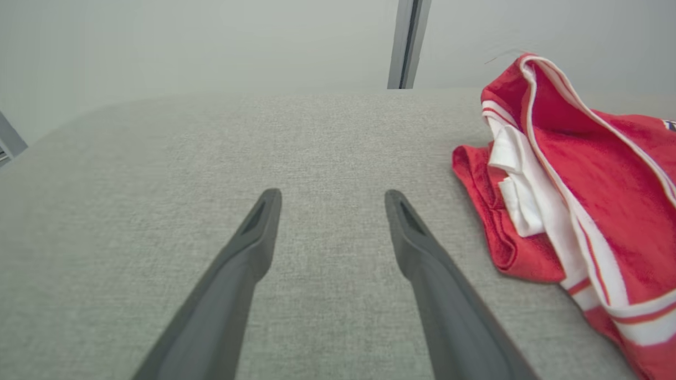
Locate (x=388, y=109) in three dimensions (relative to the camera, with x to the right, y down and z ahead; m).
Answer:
(0.056, -0.090, 0.299)

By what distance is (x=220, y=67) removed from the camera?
0.60 meters

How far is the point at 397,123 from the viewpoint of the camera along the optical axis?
27.2 centimetres

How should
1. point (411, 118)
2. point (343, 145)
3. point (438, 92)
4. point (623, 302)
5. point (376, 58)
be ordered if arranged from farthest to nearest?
point (376, 58), point (438, 92), point (411, 118), point (343, 145), point (623, 302)

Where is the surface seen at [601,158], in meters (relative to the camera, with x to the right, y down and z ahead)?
(0.167, -0.020, 0.163)

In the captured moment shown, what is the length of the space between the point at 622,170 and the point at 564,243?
7.0 centimetres

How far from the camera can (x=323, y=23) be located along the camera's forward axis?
544 millimetres

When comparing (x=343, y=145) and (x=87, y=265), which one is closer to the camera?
(x=87, y=265)

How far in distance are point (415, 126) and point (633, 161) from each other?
0.16m

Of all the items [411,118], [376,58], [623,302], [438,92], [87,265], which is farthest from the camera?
[376,58]

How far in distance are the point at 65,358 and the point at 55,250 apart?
78 millimetres

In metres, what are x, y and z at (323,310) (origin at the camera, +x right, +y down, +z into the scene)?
(-0.007, 0.060, 0.137)

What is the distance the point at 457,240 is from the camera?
6.48 inches

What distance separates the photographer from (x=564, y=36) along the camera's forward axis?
56.6cm

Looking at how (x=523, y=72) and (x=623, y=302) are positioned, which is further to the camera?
(x=523, y=72)

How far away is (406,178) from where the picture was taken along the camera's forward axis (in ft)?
0.67

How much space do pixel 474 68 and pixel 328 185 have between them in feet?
1.99

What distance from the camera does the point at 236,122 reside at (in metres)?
0.28

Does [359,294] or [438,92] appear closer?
[359,294]

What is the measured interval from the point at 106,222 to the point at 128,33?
1.876 feet

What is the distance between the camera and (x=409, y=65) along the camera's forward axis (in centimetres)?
62.1

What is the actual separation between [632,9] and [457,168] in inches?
29.37

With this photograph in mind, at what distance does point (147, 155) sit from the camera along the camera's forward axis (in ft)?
0.78
